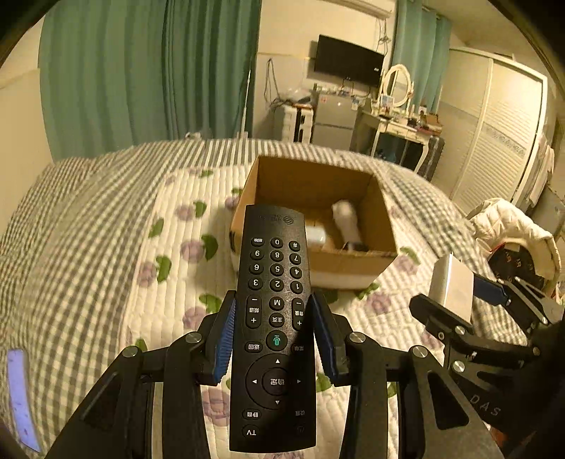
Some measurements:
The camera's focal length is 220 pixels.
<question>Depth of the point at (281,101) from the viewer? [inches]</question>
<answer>about 70.7 inches</answer>
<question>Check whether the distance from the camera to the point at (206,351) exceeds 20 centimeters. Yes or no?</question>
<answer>no</answer>
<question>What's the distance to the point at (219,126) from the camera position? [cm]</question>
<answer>about 199.0 centimeters</answer>
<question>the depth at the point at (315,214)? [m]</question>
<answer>about 0.426 meters</answer>
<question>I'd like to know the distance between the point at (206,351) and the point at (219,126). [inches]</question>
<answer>about 92.6 inches</answer>
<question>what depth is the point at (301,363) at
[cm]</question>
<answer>about 9.1 centimeters</answer>
